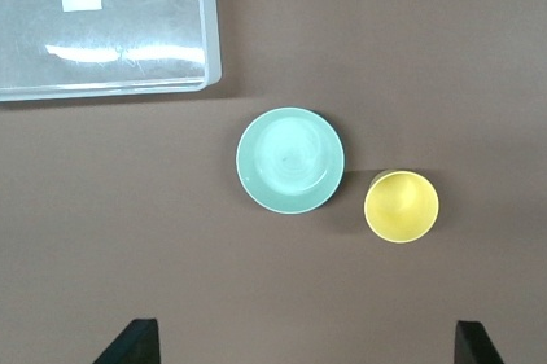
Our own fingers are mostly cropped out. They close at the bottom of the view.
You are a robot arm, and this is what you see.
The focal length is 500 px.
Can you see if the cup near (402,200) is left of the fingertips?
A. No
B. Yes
A.
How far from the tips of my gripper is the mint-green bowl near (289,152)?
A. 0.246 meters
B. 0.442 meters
B.
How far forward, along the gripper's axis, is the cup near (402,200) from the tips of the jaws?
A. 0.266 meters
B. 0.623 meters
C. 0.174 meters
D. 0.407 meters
D.
